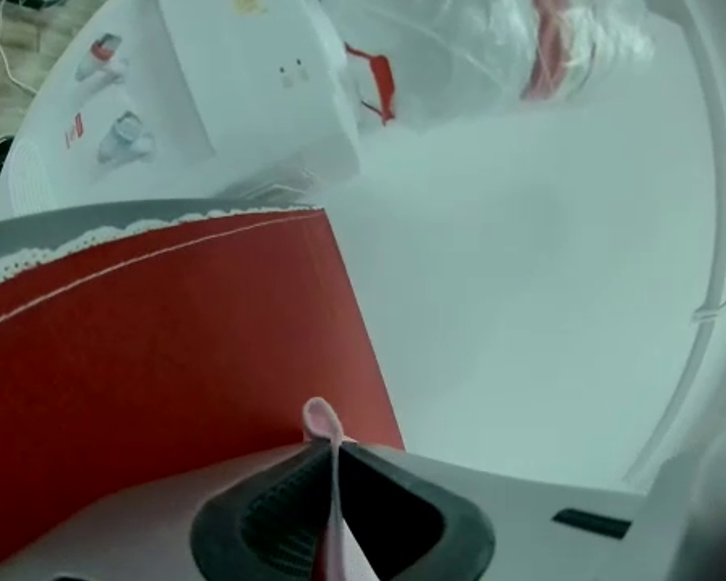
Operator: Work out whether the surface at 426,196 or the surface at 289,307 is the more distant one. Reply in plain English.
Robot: When the surface at 426,196 and the surface at 289,307 are compared by camera distance, the farther is the surface at 426,196.
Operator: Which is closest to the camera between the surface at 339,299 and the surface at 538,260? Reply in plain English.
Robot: Between the surface at 339,299 and the surface at 538,260, the one closer to the camera is the surface at 339,299.
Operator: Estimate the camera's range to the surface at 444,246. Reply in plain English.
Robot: In this image, the depth of the surface at 444,246 is roughly 19.0 inches.
